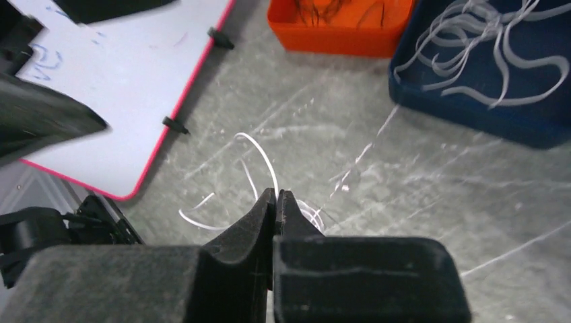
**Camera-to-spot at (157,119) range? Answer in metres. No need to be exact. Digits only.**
0.45

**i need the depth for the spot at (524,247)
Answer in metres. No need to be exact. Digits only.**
0.29

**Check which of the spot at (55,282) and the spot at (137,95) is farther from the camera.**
spot at (137,95)

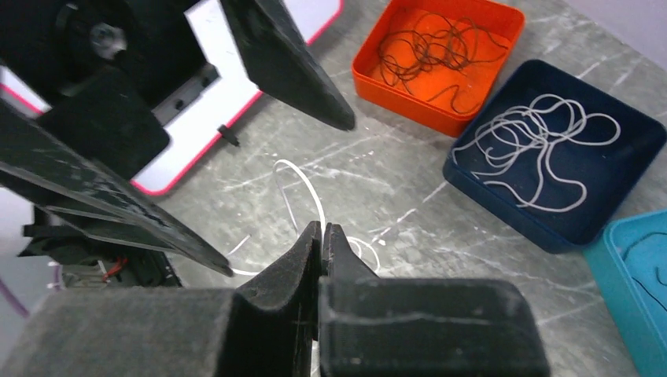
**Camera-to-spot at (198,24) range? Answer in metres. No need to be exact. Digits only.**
0.47

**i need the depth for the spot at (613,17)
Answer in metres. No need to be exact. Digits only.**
0.48

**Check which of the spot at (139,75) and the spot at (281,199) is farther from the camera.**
spot at (281,199)

